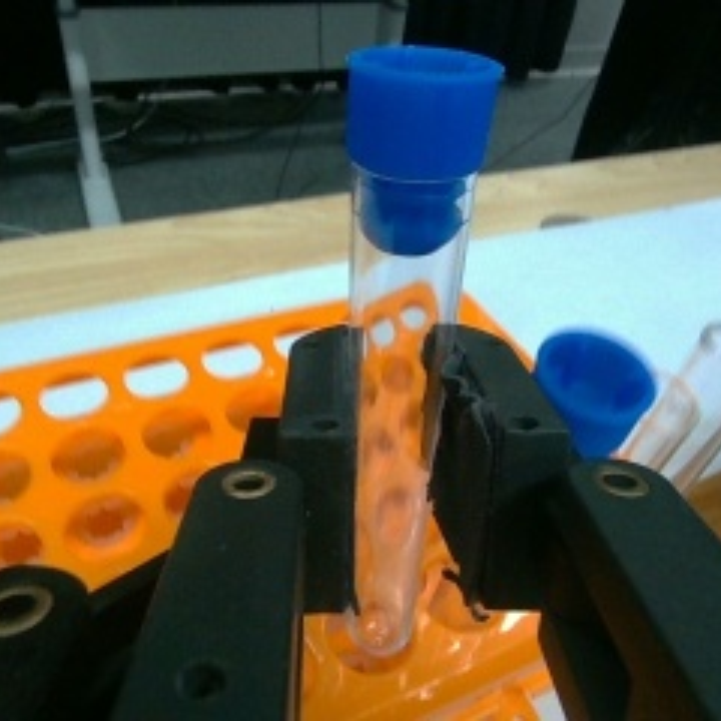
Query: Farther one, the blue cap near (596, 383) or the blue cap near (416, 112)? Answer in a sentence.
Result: The blue cap near (596, 383) is the farther one.
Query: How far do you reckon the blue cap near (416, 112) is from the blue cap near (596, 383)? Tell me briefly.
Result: About 1.8 inches apart.
